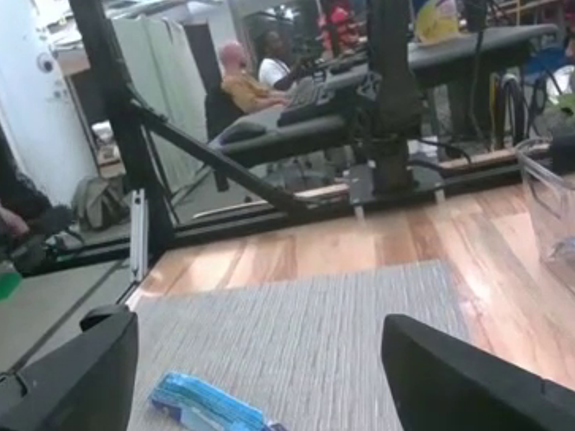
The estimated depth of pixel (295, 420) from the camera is 362 mm.
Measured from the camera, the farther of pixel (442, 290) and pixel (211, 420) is pixel (442, 290).
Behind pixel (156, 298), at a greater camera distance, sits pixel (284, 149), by 541 mm.
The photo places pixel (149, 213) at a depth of 780 mm.
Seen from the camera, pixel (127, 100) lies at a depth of 715 mm.
